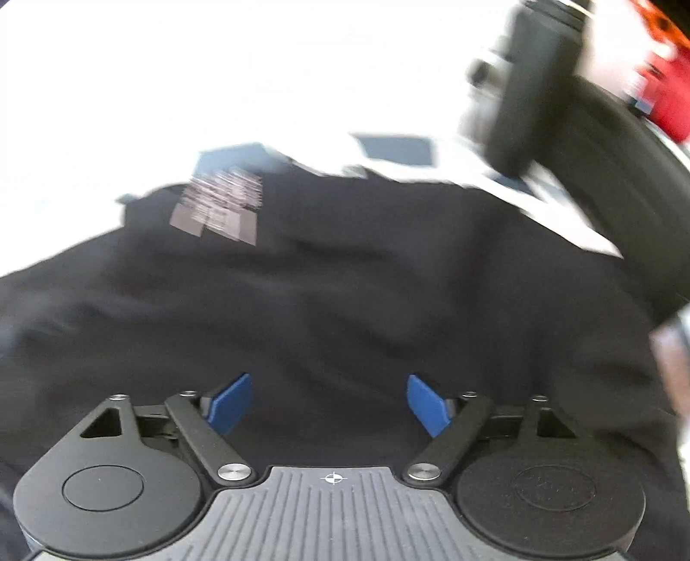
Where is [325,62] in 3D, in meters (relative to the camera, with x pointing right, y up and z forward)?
(-0.013, 0.257, 0.278)

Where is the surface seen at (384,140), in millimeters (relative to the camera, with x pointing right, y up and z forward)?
(52, 173, 315)

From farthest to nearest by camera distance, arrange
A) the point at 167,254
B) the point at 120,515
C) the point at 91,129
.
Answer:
the point at 91,129, the point at 167,254, the point at 120,515

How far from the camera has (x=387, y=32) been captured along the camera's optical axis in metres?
0.25

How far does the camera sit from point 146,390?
5.12 inches

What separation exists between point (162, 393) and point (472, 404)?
13.4 centimetres

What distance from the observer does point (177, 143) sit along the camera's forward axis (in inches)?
11.65

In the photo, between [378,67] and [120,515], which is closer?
[120,515]

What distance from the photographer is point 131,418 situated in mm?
67

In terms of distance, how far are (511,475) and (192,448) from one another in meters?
0.07

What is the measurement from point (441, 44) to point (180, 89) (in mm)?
302

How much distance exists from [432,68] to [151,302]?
380mm

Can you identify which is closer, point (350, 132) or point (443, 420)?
point (443, 420)

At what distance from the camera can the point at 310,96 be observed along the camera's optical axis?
12.31 inches

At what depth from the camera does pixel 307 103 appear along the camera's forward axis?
0.32 m

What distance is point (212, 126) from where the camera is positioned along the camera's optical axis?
31.6 cm

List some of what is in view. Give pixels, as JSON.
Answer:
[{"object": "garment", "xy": [345, 281]}]

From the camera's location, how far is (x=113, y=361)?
136 mm
